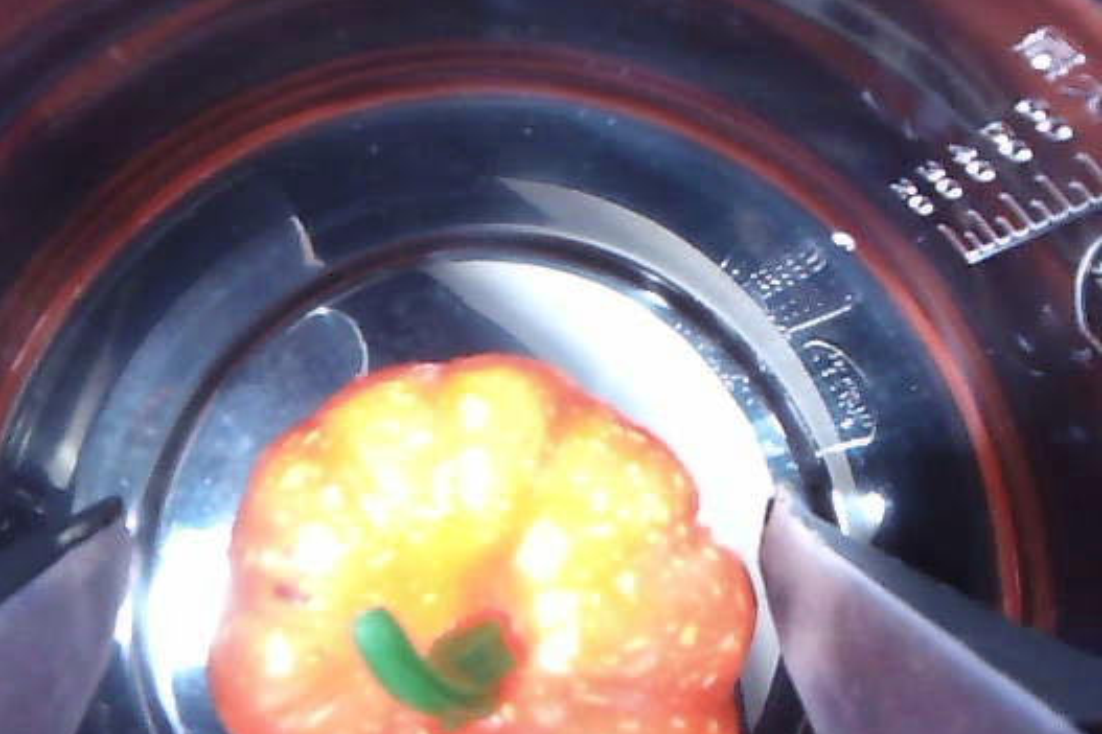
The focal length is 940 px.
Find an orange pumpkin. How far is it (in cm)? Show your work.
Location: (496, 574)
Edges: (231, 600), (751, 600)
Size in pixels = 751 − 231 = 520 px
Real size ≈ 6.4 cm
Depth = focal length × real size ÷ size in pixels = 940 × 6.4 ÷ 520 = 11.6 cm
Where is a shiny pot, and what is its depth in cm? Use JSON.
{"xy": [935, 116], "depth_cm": 13.5}
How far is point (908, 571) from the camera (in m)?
0.109
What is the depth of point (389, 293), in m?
0.187
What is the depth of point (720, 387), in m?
0.191
